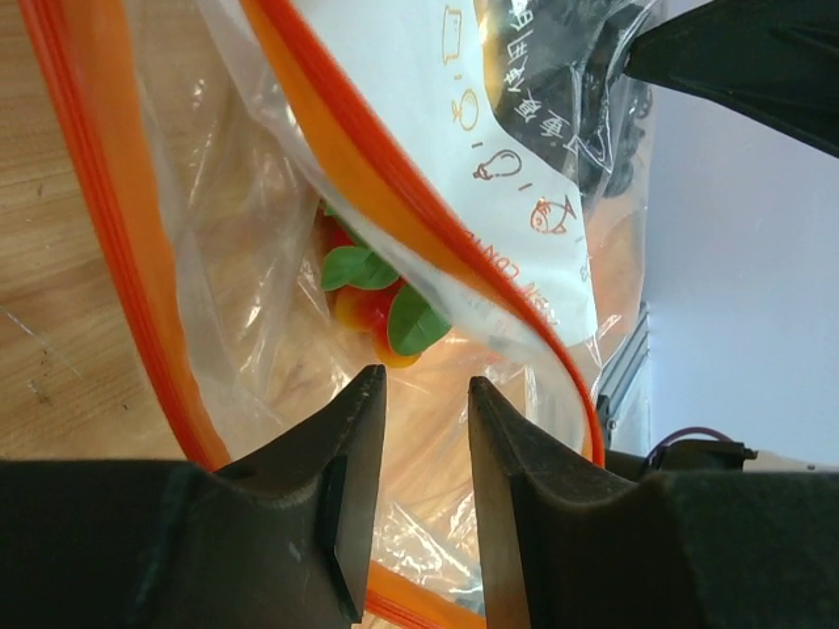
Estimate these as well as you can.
**To start with the rightmost of the two items in the image, which should the arm pick up, the orange-red zip strip at (92, 197) or the leafy fruit at (374, 308)?**
The leafy fruit

**To get the orange-red zip strip at (92, 197) out of the picture by the longest sideways route, do I slide it right or left?**
Right

**Under the convention that brightness falls off with distance from the lens in a depth image, which object shows up more dimly, the orange-red zip strip at (92, 197) or the leafy fruit at (374, 308)?**
The leafy fruit

